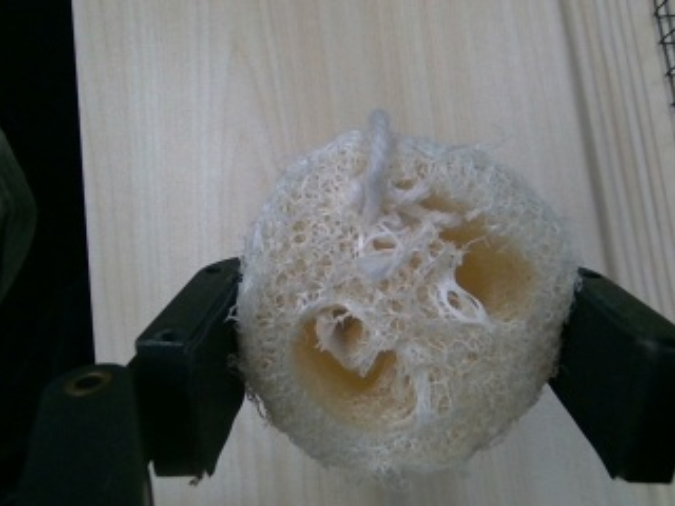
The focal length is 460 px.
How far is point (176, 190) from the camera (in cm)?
18.9
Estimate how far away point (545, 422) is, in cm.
17.7
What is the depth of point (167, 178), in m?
0.189
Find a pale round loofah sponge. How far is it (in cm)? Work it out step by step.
Pixel: (410, 258)
Opposite edges: (342, 465), (457, 148)
Apparent span = √((457 − 342)² + (465 − 148)²) = 337 px
Real span ≈ 5.3 cm
Distance = focal length × real span ÷ apparent span = 460 × 5.3 ÷ 337 = 7.2 cm
